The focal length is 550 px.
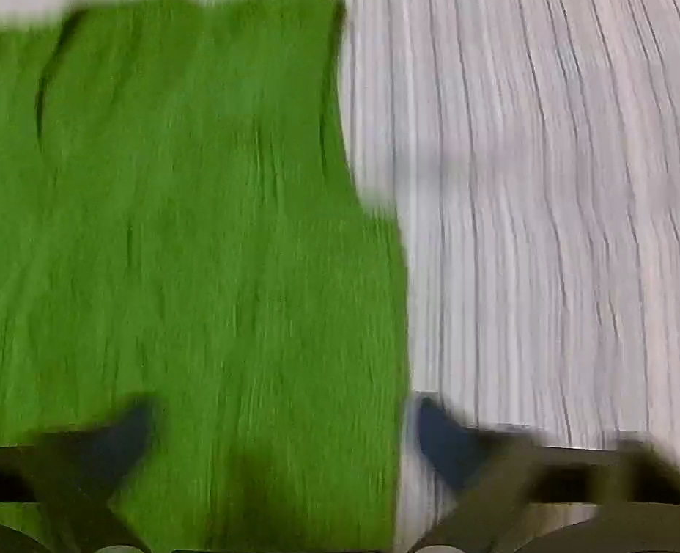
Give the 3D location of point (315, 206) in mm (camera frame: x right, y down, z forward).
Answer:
(-12, -33, 263)

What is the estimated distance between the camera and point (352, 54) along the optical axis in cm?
30.8

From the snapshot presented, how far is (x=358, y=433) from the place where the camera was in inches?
8.71

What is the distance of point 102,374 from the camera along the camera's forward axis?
0.238 meters

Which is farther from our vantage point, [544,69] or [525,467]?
[544,69]

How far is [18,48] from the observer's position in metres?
0.316

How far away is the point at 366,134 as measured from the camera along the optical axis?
0.290 m

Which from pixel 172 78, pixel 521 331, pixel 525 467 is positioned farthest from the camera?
pixel 172 78

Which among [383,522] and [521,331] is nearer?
[383,522]

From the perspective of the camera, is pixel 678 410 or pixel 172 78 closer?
pixel 678 410

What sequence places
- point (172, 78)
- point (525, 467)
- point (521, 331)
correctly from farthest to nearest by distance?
point (172, 78) > point (521, 331) > point (525, 467)

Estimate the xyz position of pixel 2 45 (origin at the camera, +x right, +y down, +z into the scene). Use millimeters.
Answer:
(-238, -168, 318)

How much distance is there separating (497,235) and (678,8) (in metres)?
0.220

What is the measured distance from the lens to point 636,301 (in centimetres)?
24.4

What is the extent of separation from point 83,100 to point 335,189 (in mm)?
168

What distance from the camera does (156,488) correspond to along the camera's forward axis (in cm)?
21.8

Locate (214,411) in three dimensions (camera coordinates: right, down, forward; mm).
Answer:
(-53, 58, 228)

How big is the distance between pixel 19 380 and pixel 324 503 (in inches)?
6.39

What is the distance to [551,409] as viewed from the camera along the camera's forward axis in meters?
0.231

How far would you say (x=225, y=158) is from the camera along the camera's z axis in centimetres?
27.5

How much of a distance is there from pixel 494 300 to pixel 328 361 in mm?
85

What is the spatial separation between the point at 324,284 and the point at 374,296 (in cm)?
2.3

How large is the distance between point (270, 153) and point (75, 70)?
6.04 inches
